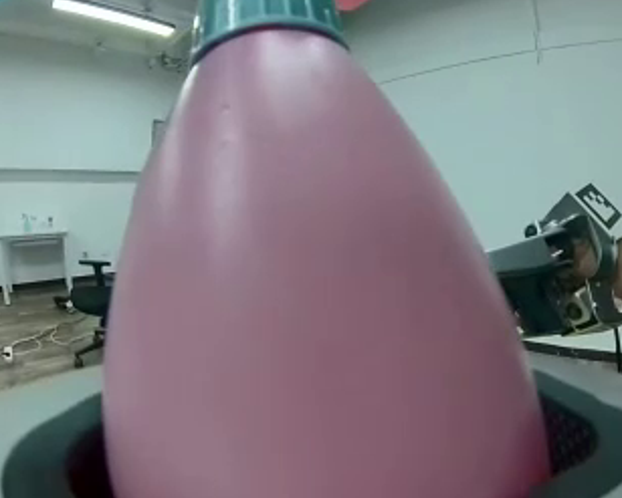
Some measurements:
Operator: the spot at (544, 325) further from lens than the spot at (116, 132)
(A) No
(B) Yes
Robot: (A) No
Operator: Quick one: the spot at (501, 156) or the spot at (99, 210), which is farther out from the camera?
(A) the spot at (501, 156)
(B) the spot at (99, 210)
Robot: (B) the spot at (99, 210)
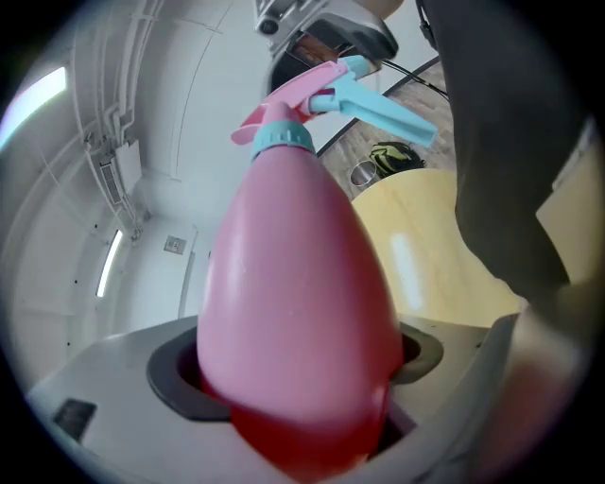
Operator: the spot at (403, 224) further from lens than the metal cup at (364, 172)
(A) Yes
(B) No
Robot: (B) No
Operator: Quick one: the spot at (320, 155) or the spot at (403, 154), which is farther out from the camera?
(A) the spot at (403, 154)
(B) the spot at (320, 155)
Robot: (B) the spot at (320, 155)
